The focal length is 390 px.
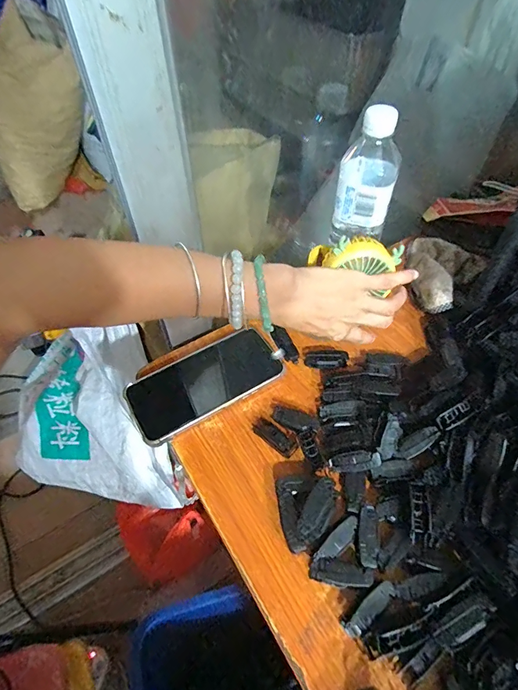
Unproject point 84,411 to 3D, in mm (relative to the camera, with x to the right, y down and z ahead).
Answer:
(-294, 113, 653)

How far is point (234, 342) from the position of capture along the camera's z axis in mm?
560

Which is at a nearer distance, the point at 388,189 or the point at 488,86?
the point at 388,189

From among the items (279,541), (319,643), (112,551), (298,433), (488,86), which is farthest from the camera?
(112,551)

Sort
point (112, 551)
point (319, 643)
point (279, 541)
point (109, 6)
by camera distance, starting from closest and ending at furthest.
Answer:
point (109, 6)
point (319, 643)
point (279, 541)
point (112, 551)

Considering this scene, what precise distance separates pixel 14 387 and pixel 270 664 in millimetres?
961

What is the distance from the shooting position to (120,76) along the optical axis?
0.876 feet

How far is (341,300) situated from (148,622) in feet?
1.717

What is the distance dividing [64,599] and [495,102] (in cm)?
132.3

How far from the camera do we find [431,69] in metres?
0.775

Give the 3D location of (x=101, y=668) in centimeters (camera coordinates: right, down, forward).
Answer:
(-29.4, 60.6, 72.5)

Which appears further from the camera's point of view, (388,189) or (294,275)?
(388,189)

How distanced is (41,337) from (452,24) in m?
1.218

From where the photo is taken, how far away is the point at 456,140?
2.619 ft

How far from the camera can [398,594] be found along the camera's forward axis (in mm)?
299

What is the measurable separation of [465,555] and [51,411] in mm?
721

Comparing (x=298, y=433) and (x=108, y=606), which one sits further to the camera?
(x=108, y=606)

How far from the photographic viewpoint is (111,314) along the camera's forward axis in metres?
0.255

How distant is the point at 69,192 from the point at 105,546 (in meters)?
1.477

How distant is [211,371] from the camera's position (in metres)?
0.568

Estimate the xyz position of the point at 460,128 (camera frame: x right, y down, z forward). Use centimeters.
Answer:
(40.7, -43.8, 78.4)

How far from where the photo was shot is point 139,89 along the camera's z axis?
0.915ft

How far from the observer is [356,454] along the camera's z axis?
35.8cm
